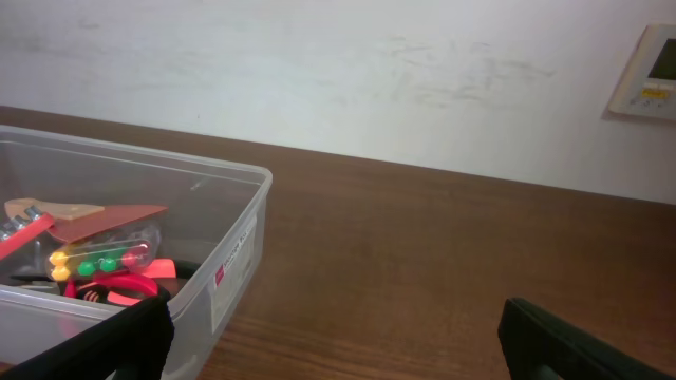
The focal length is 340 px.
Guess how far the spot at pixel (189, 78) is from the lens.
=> 61.5 cm or so.
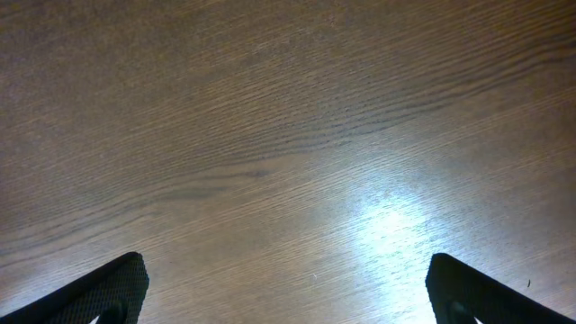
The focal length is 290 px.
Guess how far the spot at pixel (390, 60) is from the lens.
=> 23.2 cm or so.
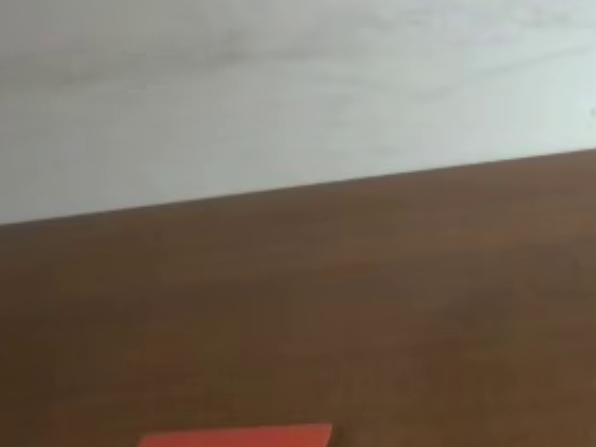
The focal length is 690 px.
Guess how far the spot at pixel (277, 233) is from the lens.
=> 56.5 cm or so.
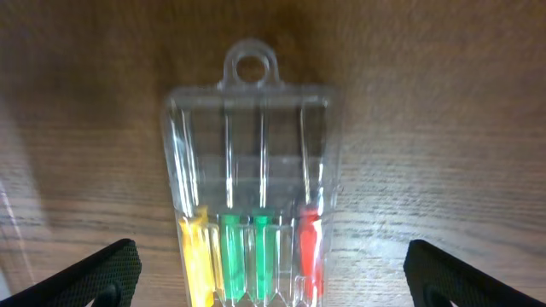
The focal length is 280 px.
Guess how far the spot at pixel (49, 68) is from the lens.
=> 12.1 cm or so.
